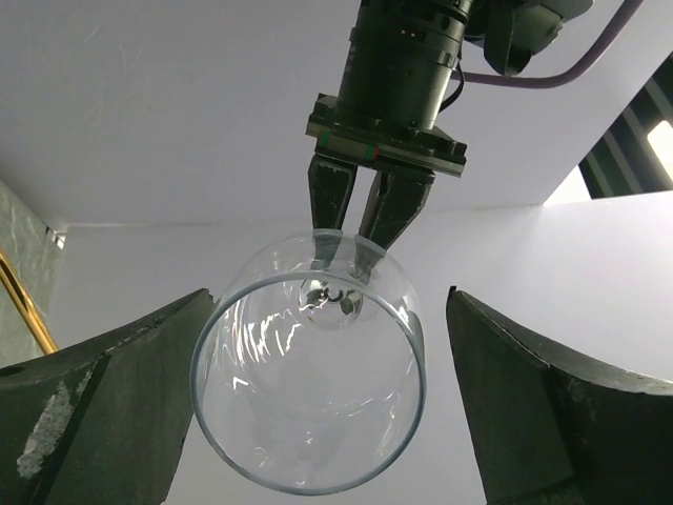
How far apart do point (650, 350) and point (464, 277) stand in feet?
1.119

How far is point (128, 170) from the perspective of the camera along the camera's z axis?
590 millimetres

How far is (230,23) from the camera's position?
0.416m

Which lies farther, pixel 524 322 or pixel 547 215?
pixel 547 215

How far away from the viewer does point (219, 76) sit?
0.469 metres

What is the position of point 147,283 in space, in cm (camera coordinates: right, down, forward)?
(-32.0, 5.4, 67.0)

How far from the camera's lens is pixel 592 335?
27.95 inches

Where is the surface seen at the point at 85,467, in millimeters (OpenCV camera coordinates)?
(-49, 41, 77)

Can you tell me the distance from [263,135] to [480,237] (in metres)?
0.447

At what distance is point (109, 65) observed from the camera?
17.28 inches

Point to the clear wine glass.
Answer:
(310, 389)

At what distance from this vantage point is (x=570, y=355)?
88 millimetres

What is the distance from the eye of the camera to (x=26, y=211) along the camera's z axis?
0.584m

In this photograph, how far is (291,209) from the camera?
733mm

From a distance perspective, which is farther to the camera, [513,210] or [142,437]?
[513,210]

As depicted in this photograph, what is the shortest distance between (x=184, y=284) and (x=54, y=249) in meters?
0.202

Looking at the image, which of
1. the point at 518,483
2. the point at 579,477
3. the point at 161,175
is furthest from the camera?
the point at 161,175

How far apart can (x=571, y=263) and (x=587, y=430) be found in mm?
814
